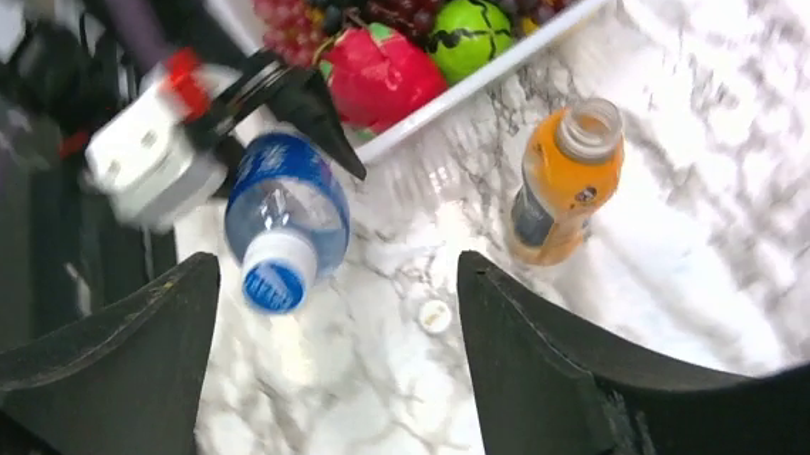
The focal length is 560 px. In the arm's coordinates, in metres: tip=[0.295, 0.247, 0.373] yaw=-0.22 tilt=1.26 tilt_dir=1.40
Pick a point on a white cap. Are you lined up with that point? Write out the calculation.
White cap: at (280, 259)
Spot straight below the gripper: (430, 370)
Error right in the image ~ -0.035 m
Error up in the image ~ 0.021 m
Image right, in the arm's axes = (cos(yaw), sin(yaw)) = (cos(-0.22), sin(-0.22)) = (0.976, -0.218)
Image up, in the arm's axes = (-sin(yaw), cos(yaw)) = (0.218, 0.976)
Move = error right * image right + error up * image up = -0.035 * (0.976, -0.218) + 0.021 * (0.218, 0.976) = (-0.030, 0.028) m
New position = tip + move = (0.295, 0.247) + (-0.030, 0.028) = (0.265, 0.275) m
Distance to move = sqrt((-0.030)**2 + 0.028**2) = 0.041 m
Lined up (within 0.02 m)? 0.041 >= 0.02, so no
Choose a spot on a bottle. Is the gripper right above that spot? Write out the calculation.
Bottle: at (574, 152)
Spot straight below the gripper: (430, 370)
Error right in the image ~ 0.102 m
Error up in the image ~ 0.099 m
Image right, in the arm's axes = (cos(yaw), sin(yaw)) = (cos(-0.22), sin(-0.22)) = (0.976, -0.218)
Image up, in the arm's axes = (-sin(yaw), cos(yaw)) = (0.218, 0.976)
Move = error right * image right + error up * image up = 0.102 * (0.976, -0.218) + 0.099 * (0.218, 0.976) = (0.121, 0.074) m
New position = tip + move = (0.295, 0.247) + (0.121, 0.074) = (0.416, 0.321) m
Distance to move = sqrt(0.121**2 + 0.074**2) = 0.142 m
Lined up (within 0.02 m)? 0.142 >= 0.02, so no
